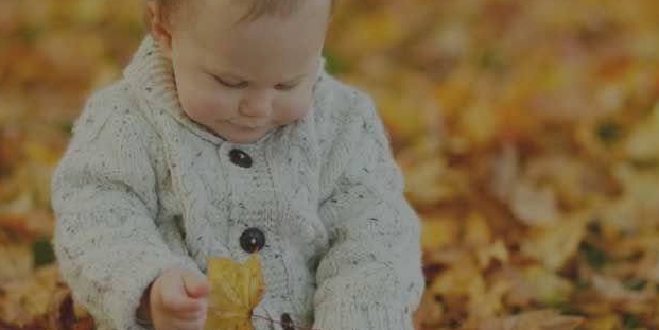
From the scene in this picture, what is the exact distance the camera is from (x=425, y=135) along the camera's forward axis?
385 cm

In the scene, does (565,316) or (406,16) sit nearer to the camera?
(565,316)

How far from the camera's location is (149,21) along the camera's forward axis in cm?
217

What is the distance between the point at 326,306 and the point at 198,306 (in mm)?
329

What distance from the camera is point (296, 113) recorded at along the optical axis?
6.96ft

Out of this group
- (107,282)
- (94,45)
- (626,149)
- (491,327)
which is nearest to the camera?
(107,282)

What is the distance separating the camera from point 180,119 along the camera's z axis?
2.14 metres

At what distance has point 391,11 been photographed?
5.00 m

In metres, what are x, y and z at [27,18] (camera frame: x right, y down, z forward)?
(-1.17, -0.56, 4.77)

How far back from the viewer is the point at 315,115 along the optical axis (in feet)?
7.42

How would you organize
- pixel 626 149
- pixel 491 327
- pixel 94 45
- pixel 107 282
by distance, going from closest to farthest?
1. pixel 107 282
2. pixel 491 327
3. pixel 626 149
4. pixel 94 45

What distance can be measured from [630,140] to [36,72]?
1.99m

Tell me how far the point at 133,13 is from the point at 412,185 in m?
1.89

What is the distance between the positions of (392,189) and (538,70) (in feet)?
7.30

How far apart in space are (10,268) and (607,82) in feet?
7.38

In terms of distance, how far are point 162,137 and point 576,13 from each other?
320cm

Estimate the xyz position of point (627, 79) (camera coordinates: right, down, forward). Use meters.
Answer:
(1.01, -0.29, 4.21)

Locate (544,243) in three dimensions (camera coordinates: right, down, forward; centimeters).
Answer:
(54, 20, 312)

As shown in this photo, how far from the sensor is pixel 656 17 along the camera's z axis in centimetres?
496

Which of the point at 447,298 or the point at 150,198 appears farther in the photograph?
the point at 447,298

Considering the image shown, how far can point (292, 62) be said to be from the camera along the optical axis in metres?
2.02

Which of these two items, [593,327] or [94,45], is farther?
[94,45]

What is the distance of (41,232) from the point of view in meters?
3.06
